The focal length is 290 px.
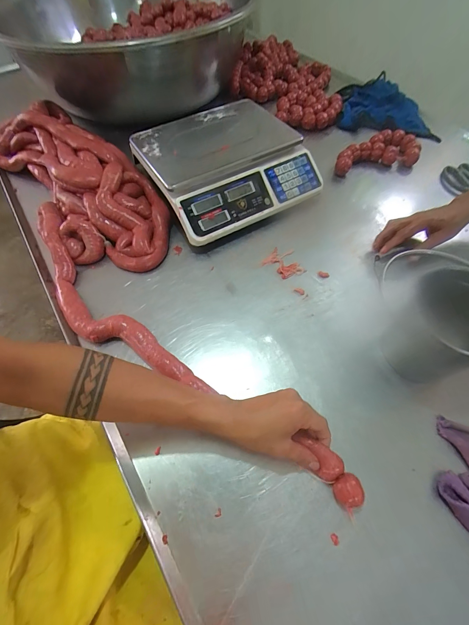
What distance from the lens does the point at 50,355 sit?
11.70 inches

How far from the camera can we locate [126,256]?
2.012 feet

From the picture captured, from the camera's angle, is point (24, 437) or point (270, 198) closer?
point (24, 437)

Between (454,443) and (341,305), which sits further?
(341,305)

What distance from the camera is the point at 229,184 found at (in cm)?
57.2

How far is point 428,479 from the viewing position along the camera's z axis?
15.08 inches

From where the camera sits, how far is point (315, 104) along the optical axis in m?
0.833

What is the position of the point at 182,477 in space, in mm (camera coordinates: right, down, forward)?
(-70, 225, 392)

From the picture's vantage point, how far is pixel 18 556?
0.302 metres

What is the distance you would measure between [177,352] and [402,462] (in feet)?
1.204

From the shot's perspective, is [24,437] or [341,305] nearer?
[24,437]

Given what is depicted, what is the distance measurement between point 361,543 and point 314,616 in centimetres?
9.2

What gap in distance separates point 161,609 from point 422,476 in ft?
1.206

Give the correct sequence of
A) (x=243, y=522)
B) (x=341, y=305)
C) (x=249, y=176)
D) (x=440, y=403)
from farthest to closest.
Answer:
(x=249, y=176), (x=341, y=305), (x=440, y=403), (x=243, y=522)

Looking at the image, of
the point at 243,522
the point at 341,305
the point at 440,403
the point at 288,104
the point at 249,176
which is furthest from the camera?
the point at 288,104

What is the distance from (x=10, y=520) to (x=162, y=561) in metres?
0.180

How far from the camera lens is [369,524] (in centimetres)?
36.1

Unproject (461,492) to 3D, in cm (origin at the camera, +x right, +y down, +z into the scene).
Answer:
(28.3, 22.4, 35.9)

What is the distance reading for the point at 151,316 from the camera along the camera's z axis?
54.5 centimetres

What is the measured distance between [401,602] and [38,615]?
397 mm

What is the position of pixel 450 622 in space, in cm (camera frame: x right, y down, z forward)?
(24.0, 34.5, 32.0)

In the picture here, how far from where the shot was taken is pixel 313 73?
2.985ft

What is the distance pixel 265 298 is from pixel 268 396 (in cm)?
20.9
